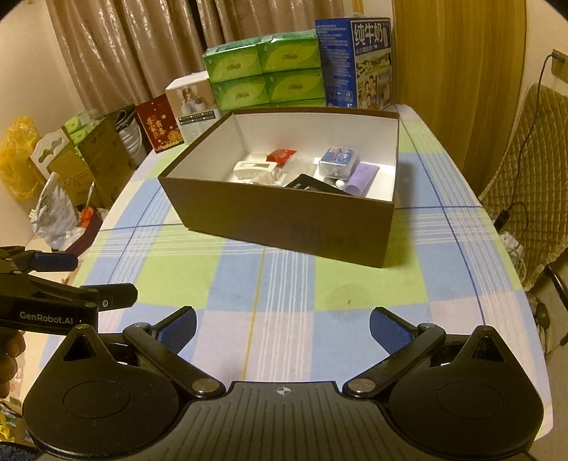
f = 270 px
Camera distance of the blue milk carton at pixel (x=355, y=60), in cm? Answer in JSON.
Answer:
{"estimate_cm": 45.9}
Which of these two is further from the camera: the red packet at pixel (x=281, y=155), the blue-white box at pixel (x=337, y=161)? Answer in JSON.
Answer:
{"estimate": "red packet"}
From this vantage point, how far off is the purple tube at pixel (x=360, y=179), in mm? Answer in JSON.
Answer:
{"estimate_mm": 419}
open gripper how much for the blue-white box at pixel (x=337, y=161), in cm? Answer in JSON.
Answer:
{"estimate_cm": 5.9}
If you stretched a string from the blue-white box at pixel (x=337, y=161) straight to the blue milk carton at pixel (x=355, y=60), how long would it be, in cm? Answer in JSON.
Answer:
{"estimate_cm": 26.9}
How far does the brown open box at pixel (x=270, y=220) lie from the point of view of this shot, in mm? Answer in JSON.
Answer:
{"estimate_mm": 344}
